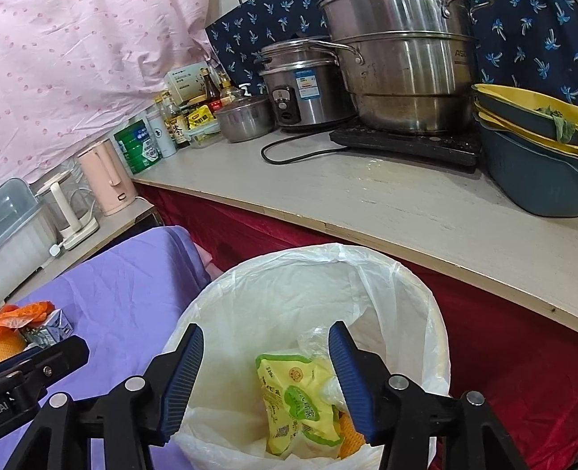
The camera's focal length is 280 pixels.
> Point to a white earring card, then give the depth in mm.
Not in this picture.
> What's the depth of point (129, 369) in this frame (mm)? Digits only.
248
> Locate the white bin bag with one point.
(420, 301)
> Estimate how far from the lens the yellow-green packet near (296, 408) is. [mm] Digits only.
264
